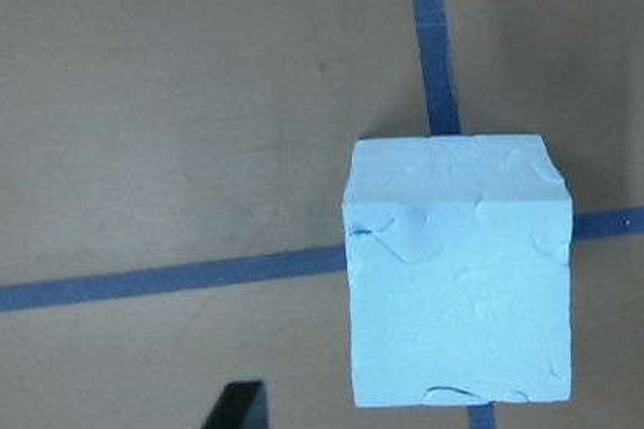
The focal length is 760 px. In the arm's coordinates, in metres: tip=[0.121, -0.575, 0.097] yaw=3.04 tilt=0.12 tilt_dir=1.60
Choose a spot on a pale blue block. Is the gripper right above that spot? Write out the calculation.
Pale blue block: pixel (457, 222)
Where the gripper would land: (479, 302)
Gap right in the image ≈ -0.005 m
Gap up in the image ≈ 0.023 m
Image right, in the arm's axes = (cos(yaw), sin(yaw)) = (cos(3.04), sin(3.04)) = (-0.995, 0.101)
Image up, in the arm's axes = (-sin(yaw), cos(yaw)) = (-0.101, -0.995)
Move = gap right * image right + gap up * image up = -0.005 * (-0.995, 0.101) + 0.023 * (-0.101, -0.995) = (0.003, -0.023) m
New position = tip + move = (0.121, -0.575) + (0.003, -0.023) = (0.124, -0.598) m
Distance to move = sqrt(0.003^2 + (-0.023)^2) = 0.023 m
Lined up (within 0.02 m)? 0.023 >= 0.02, so no
